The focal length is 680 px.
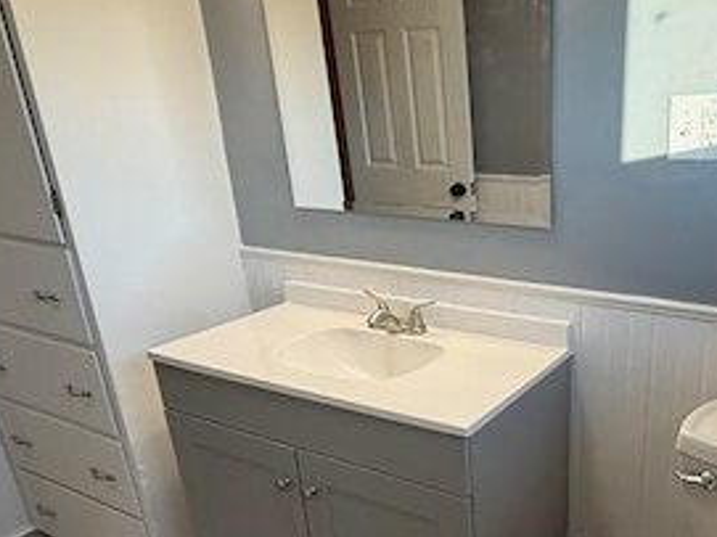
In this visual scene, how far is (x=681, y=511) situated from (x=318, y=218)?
125 centimetres

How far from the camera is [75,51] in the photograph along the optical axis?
1915 mm

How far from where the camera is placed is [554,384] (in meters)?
1.50

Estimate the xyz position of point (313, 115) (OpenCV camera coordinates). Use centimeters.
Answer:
(-9, -39, 196)

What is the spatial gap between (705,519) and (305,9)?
5.05 ft

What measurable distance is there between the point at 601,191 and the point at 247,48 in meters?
1.08

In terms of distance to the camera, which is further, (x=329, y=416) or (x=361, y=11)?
(x=361, y=11)

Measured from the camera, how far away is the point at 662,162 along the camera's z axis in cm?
133

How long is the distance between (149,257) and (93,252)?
0.49 ft

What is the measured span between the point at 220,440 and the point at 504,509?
74 centimetres

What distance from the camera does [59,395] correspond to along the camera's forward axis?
220 cm

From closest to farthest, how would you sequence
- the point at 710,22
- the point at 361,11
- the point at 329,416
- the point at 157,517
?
the point at 710,22 < the point at 329,416 < the point at 361,11 < the point at 157,517

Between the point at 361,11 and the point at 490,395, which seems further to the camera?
the point at 361,11

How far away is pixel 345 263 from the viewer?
1.99 m

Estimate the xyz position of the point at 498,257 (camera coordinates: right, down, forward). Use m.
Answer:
(0.35, -0.02, 1.65)

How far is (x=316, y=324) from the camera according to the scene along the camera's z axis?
77.3 inches

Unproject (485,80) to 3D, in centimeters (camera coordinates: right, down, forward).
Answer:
(30, -41, 157)

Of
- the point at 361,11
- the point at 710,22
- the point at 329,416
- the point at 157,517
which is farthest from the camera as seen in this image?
the point at 157,517

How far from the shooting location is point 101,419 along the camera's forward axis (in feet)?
6.87

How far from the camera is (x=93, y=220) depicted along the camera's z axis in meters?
1.96

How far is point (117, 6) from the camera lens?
6.49ft

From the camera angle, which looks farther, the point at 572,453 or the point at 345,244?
the point at 345,244

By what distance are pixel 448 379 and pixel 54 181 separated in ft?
3.56
